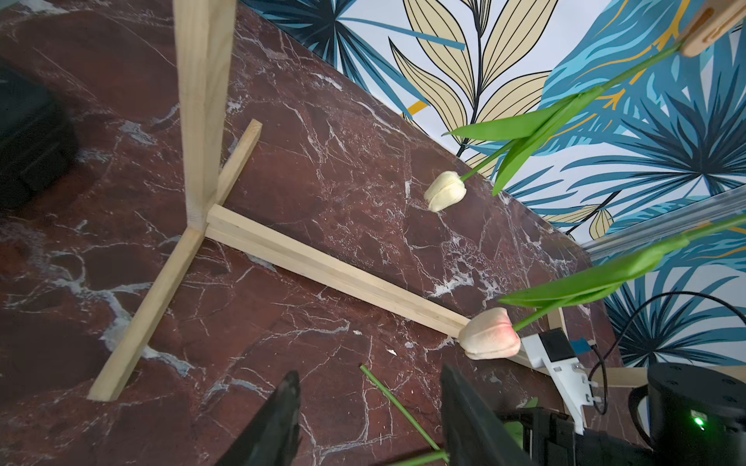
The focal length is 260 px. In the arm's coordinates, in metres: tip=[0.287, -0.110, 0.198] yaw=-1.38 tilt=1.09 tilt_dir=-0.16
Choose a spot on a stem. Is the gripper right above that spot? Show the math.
Stem: at (389, 395)
Spot straight below the gripper: (255, 385)
Gap right in the image ≈ 0.141 m
Gap up in the image ≈ -0.009 m
Image right, in the arm's axes = (cos(yaw), sin(yaw)) = (cos(-1.38), sin(-1.38)) = (0.190, -0.982)
Image up, in the arm's axes = (-sin(yaw), cos(yaw)) = (0.982, 0.190)
Move = gap right * image right + gap up * image up = 0.141 * (0.190, -0.982) + (-0.009) * (0.982, 0.190) = (0.018, -0.140) m
Goal = tip + move = (0.287, -0.110) + (0.018, -0.140) = (0.305, -0.250) m
Distance to move = sqrt(0.018^2 + (-0.140)^2) = 0.141 m
Lined up (within 0.02 m)? 0.141 >= 0.02, so no
